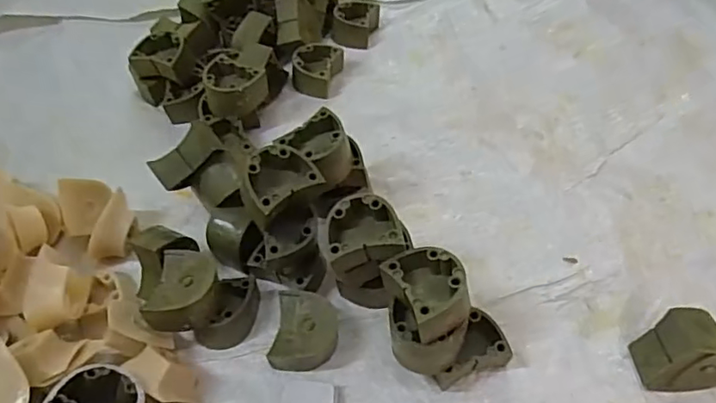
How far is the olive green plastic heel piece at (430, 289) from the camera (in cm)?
31.4
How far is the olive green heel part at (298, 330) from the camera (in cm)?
35.5
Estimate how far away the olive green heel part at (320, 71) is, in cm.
50.7
